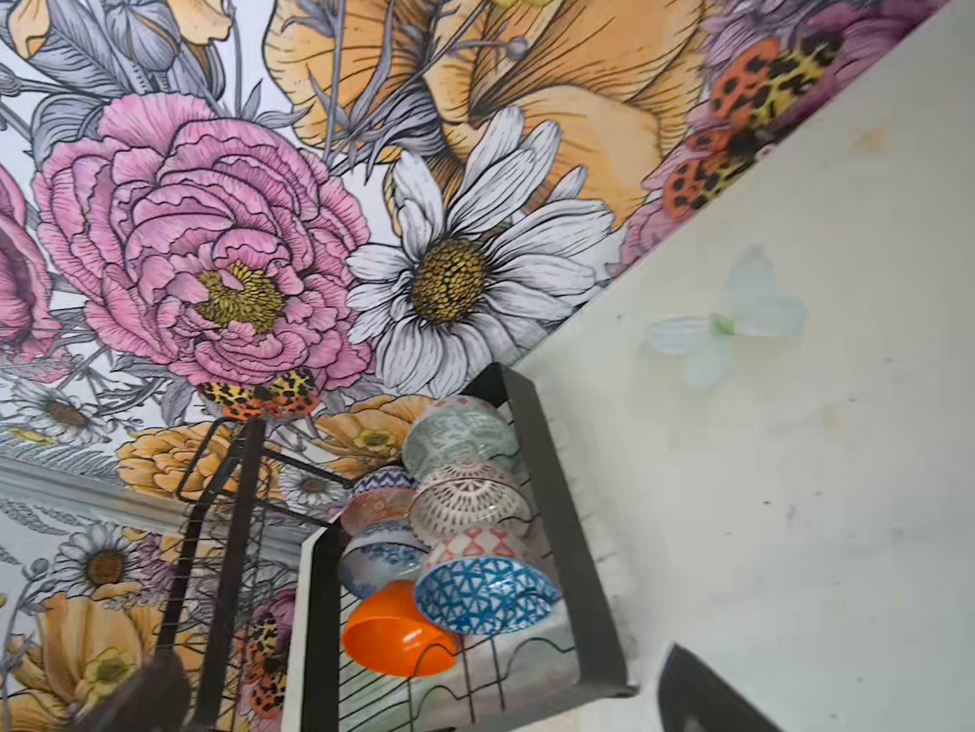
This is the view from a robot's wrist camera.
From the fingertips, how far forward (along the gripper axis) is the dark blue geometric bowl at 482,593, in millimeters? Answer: Still 239 millimeters.
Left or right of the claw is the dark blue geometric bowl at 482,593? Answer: Looks like right.
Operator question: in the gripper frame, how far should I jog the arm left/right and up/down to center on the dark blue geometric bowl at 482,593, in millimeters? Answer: It's 50 millimeters right and 241 millimeters down.
